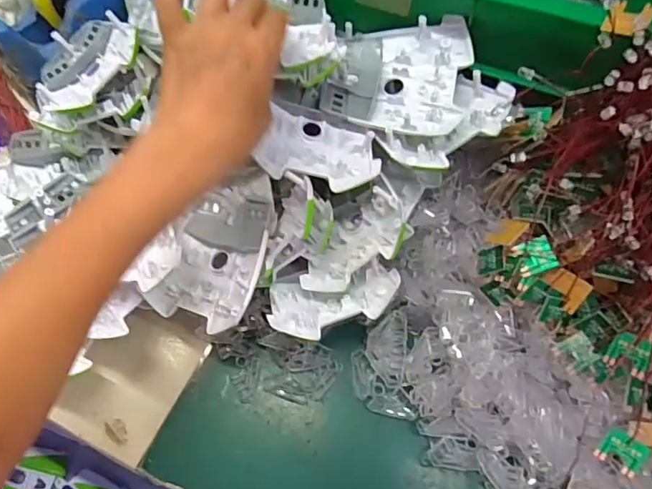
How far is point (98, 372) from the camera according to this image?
390 millimetres

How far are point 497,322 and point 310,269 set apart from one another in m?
0.15

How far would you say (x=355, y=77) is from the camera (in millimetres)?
414

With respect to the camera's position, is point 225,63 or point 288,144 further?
point 288,144

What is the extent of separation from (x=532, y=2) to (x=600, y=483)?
36.6cm

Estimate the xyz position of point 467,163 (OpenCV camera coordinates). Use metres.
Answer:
(0.120, -0.070, 0.451)

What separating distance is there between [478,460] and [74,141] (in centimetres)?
43.2

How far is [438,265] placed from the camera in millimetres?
414

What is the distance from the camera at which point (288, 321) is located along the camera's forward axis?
379 millimetres

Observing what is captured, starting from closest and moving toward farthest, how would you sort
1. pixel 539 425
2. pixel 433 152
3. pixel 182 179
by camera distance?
pixel 182 179, pixel 539 425, pixel 433 152

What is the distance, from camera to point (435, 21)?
1.333 feet

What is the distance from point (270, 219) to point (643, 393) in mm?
299

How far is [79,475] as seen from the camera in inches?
26.86

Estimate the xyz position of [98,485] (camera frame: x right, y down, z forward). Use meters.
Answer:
(-0.335, 0.354, 0.681)

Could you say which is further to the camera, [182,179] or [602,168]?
[602,168]

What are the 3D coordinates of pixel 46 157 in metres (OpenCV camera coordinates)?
(-0.260, -0.080, 0.441)

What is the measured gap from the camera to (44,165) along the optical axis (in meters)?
0.44

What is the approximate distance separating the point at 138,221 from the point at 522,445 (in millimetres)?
312

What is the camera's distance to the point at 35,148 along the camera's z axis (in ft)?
1.47

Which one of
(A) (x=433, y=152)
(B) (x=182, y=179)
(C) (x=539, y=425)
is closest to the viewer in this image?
(B) (x=182, y=179)

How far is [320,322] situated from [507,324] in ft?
0.47

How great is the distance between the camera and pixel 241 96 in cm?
29.3
